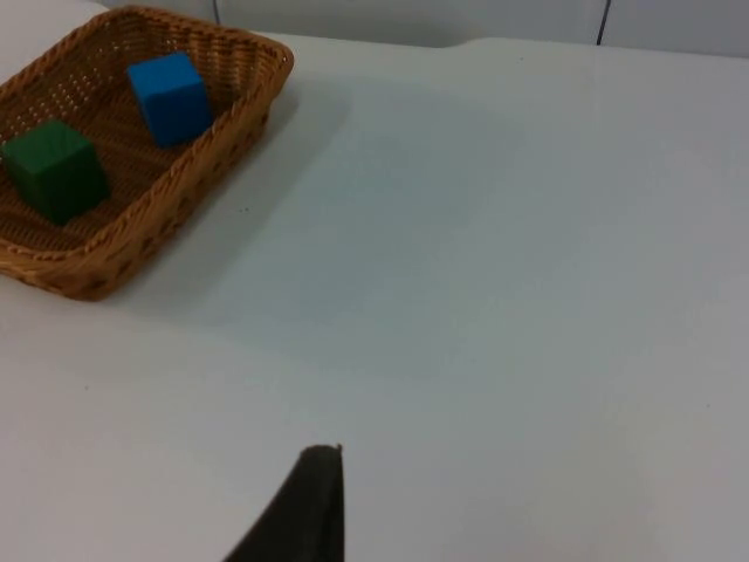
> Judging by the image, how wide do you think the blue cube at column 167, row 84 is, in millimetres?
53 millimetres
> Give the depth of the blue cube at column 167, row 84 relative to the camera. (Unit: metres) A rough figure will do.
0.57 metres
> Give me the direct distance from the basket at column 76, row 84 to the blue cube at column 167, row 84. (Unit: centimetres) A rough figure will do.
10 centimetres
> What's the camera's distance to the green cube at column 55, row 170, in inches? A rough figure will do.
20 inches
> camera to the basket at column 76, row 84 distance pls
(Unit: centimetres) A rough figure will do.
61 centimetres
